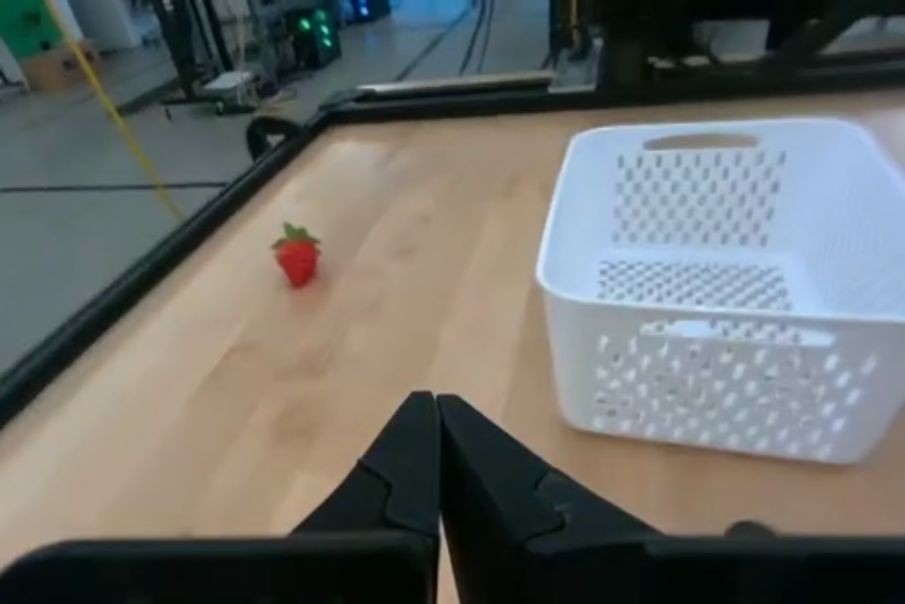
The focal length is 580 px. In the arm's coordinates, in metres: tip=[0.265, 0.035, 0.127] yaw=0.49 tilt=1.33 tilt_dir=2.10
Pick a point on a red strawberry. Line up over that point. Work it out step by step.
Red strawberry: pixel (296, 248)
Spot straight below the gripper: below the picture
Offset right in the picture ≈ -0.095 m
Offset up in the picture ≈ 0.296 m
Picture right, in the arm's axes = (cos(yaw), sin(yaw)) = (cos(0.49), sin(0.49)) = (0.882, 0.471)
Picture up, in the arm's axes = (-sin(yaw), cos(yaw)) = (-0.471, 0.882)
Move = offset right × picture right + offset up × picture up = -0.095 × (0.882, 0.471) + 0.296 × (-0.471, 0.882) = (-0.223, 0.216) m
New position = tip + move = (0.265, 0.035) + (-0.223, 0.216) = (0.042, 0.251) m
Length of the move = √((-0.223)² + 0.216²) = 0.310 m
Lined up already (within 0.02 m)? 0.310 ≥ 0.02, so no
